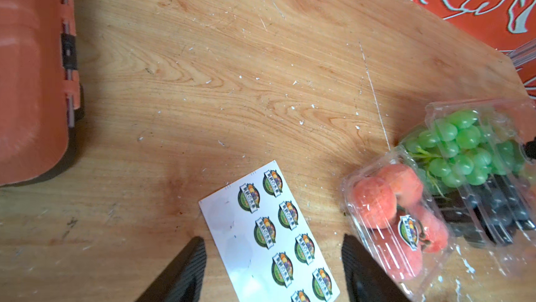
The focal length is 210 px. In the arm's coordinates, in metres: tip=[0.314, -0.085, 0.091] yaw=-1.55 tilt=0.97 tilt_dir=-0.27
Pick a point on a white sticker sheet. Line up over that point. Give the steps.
White sticker sheet: at (244, 258)
Going straight down, the gripper lands at: (233, 242)
Error right in the image ≈ 0.010 m
Error up in the image ≈ -0.011 m
Image right, in the arm's axes = (cos(yaw), sin(yaw)) = (cos(-1.55), sin(-1.55)) = (0.021, -1.000)
Image up, in the arm's axes = (-sin(yaw), cos(yaw)) = (1.000, 0.021)
Move = error right · image right + error up · image up = 0.010 · (0.021, -1.000) + (-0.011) · (1.000, 0.021) = (-0.011, -0.010) m
Target = tip + move = (0.314, -0.085) + (-0.011, -0.010) = (0.303, -0.095) m
Distance to move = √((-0.011)² + (-0.010)²) = 0.015 m
Lined up before the move (within 0.02 m)? 0.015 < 0.02, so yes
